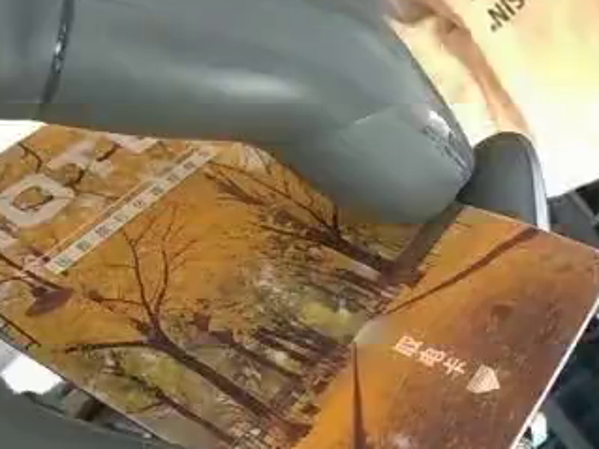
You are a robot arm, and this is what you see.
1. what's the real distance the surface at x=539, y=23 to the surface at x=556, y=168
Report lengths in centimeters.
The real-world distance between the surface at x=539, y=23 and the surface at x=556, y=168 is approximately 15cm.
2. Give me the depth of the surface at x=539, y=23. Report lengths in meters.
The surface at x=539, y=23 lies at roughly 0.78m from the camera.
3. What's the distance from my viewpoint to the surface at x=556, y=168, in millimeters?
The camera sees the surface at x=556, y=168 at a depth of 825mm.
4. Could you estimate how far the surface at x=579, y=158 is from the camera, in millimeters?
The distance from the camera to the surface at x=579, y=158 is 818mm.
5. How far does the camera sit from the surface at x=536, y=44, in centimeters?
Along the camera's viewing axis, the surface at x=536, y=44 is 79cm out.
